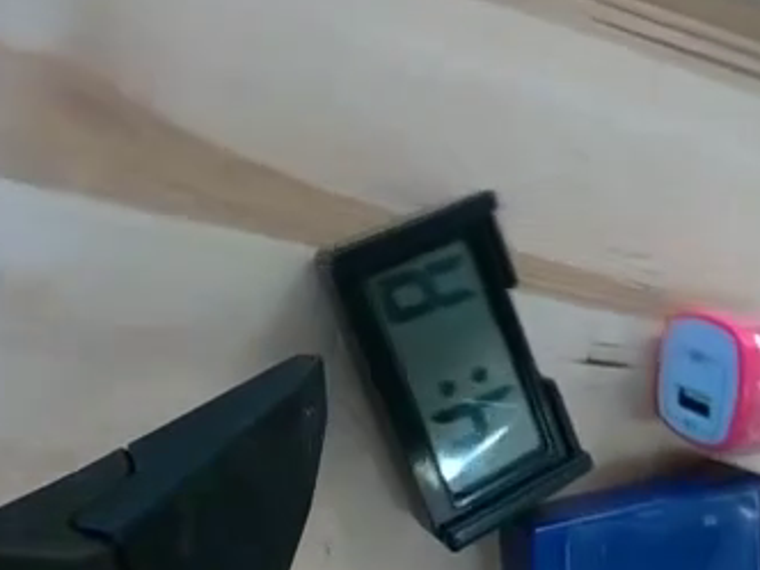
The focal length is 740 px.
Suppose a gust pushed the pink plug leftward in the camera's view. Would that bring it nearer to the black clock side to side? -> yes
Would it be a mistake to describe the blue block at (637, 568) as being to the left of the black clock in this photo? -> yes
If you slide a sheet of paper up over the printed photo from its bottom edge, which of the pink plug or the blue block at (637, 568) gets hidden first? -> the blue block
